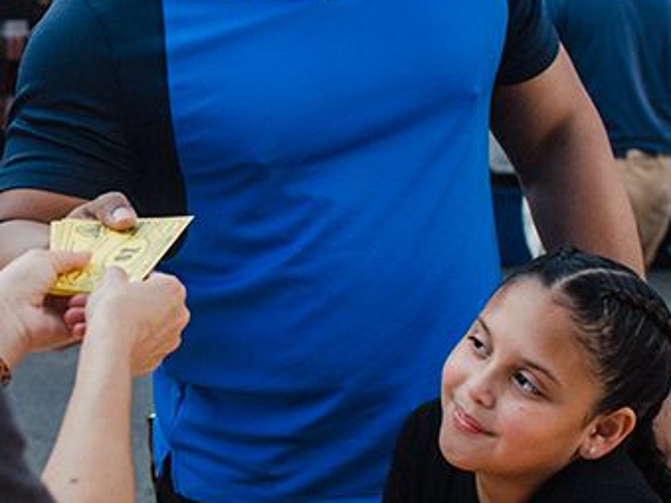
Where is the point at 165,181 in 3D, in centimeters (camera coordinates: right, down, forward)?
(-23, -10, 195)

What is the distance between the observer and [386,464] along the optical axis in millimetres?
2063

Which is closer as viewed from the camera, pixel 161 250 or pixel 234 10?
pixel 161 250

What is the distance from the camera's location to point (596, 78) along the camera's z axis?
4.96m

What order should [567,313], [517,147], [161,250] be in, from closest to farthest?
[161,250]
[567,313]
[517,147]

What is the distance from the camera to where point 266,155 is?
1888 mm

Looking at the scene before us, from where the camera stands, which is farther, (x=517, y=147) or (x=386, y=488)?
(x=517, y=147)

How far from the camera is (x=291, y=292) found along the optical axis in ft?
6.40

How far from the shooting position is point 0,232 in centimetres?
182

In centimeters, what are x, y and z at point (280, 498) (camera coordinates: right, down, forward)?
(-8, 34, 203)

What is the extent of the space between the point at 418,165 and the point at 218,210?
0.28 metres

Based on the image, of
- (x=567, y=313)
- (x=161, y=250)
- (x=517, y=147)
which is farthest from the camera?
(x=517, y=147)

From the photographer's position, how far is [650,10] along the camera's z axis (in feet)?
16.4

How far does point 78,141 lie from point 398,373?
550 mm

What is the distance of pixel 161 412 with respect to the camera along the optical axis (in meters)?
2.14

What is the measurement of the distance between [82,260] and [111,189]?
42cm

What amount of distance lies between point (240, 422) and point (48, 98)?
529 mm

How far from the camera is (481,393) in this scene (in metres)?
1.82

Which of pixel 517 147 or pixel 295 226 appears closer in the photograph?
pixel 295 226

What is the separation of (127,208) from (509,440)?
0.55 m

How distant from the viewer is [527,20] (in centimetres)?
217

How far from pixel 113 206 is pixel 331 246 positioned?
38cm

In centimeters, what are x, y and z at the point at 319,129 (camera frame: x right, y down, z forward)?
(-2, -16, 190)
